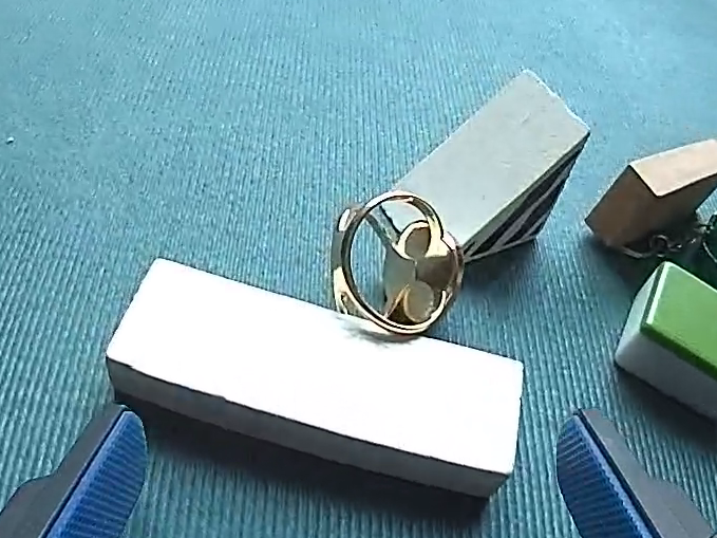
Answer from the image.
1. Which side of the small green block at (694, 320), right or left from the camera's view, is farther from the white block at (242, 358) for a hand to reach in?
right
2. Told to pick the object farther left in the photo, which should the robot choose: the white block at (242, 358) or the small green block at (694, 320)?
the white block
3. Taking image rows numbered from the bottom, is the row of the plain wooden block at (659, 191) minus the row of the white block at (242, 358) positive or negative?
positive
